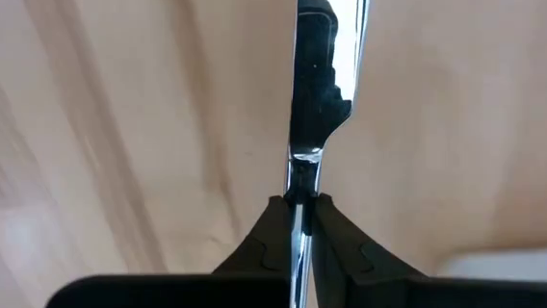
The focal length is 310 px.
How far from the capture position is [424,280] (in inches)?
1.51

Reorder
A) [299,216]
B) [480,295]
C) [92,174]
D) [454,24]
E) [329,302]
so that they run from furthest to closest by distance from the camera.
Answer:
[92,174] > [454,24] > [299,216] > [329,302] > [480,295]

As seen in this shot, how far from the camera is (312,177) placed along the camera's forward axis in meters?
0.104

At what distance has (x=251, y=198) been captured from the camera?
0.164m

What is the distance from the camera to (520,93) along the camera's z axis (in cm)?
14.4

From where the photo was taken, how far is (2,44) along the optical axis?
131mm

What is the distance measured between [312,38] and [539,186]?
156 mm

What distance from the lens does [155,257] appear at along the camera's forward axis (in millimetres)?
179

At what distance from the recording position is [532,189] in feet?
0.542

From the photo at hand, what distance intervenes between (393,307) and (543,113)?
156mm

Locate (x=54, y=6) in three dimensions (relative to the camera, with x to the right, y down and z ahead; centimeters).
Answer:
(-8.9, -6.0, 12.5)

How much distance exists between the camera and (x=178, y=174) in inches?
6.21

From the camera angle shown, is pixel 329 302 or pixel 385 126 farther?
pixel 385 126

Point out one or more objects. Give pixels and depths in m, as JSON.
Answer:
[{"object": "wide blade narrows", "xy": [299, 175], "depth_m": 0.104}]

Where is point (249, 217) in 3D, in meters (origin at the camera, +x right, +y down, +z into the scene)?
(-0.013, 0.034, 0.169)

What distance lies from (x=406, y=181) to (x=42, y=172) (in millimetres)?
186

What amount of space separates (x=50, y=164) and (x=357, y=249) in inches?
6.16

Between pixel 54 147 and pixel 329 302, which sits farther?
pixel 54 147
